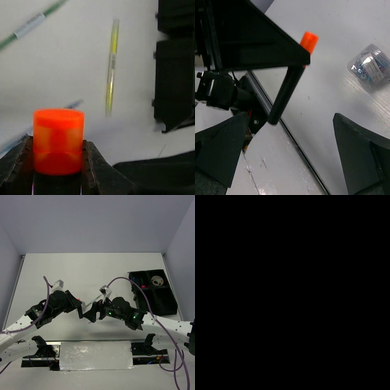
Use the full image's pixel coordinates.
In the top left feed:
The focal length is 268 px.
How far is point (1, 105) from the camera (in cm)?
31.3
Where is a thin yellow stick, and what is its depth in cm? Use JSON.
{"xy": [111, 65], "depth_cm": 42.3}
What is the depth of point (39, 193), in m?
0.148
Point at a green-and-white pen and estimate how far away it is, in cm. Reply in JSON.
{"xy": [31, 21], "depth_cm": 32.6}
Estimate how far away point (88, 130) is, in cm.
40.8
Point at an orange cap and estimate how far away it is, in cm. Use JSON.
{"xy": [58, 140], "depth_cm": 13.7}
